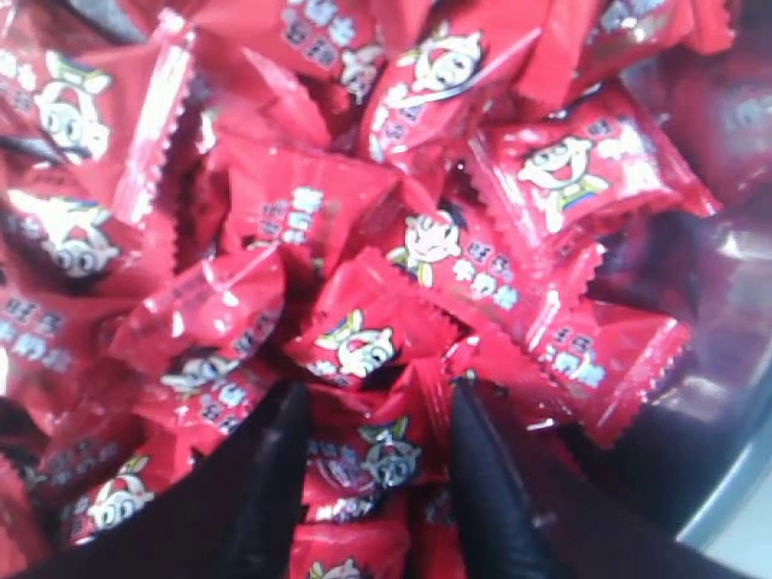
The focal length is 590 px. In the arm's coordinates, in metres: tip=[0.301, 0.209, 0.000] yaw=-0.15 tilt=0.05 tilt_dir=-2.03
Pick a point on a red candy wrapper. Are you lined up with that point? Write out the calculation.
Red candy wrapper: at (210, 319)
Where the gripper would land: (381, 421)
Gap right in the image ≈ -0.030 m
Gap up in the image ≈ 0.027 m
Image right, in the arm's axes = (cos(yaw), sin(yaw)) = (cos(-0.15), sin(-0.15)) = (0.989, -0.149)
Image up, in the arm's axes = (-sin(yaw), cos(yaw)) = (0.149, 0.989)
Move = gap right × image right + gap up × image up = -0.030 × (0.989, -0.149) + 0.027 × (0.149, 0.989) = (-0.026, 0.031) m
Target = tip + move = (0.301, 0.209) + (-0.026, 0.031) = (0.275, 0.240) m
Length of the move = √((-0.026)² + 0.031²) = 0.040 m
Lined up (within 0.02 m)? 0.040 ≥ 0.02, so no
